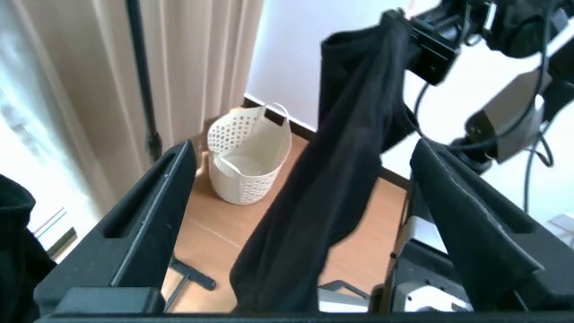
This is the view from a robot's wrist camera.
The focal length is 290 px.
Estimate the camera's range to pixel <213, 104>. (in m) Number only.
1.31
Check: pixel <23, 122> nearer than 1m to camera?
Yes.
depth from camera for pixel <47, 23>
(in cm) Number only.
57
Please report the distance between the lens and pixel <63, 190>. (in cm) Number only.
80
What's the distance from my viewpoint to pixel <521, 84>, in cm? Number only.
47
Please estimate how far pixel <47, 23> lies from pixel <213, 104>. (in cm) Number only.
75
